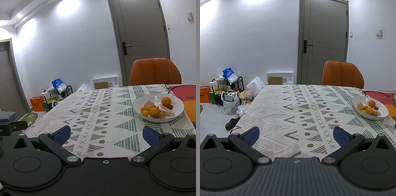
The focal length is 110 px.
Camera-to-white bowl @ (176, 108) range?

around 35.7 centimeters

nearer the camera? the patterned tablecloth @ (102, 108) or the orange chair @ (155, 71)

the patterned tablecloth

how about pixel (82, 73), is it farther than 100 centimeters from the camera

yes

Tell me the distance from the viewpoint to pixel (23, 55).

around 223.6 centimeters

